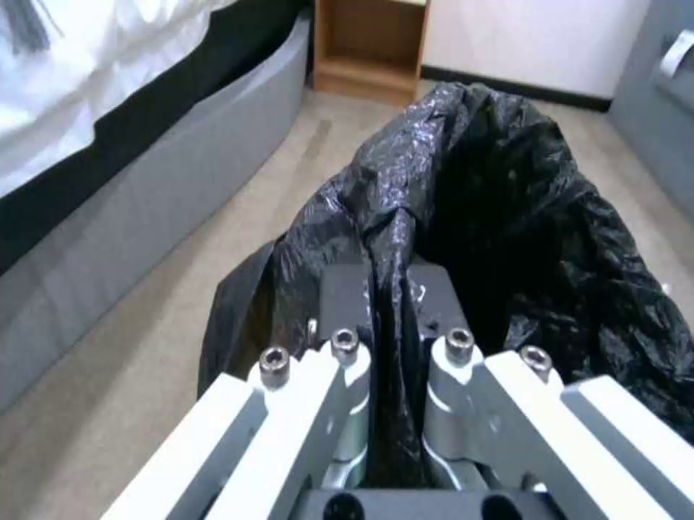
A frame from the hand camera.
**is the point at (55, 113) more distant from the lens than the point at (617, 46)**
Nope.

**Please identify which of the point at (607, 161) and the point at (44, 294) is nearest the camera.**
The point at (44, 294).

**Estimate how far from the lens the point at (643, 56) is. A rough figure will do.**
131 cm.

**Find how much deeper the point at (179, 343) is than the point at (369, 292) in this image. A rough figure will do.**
49 cm.

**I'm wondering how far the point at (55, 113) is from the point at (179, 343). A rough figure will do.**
32 cm.

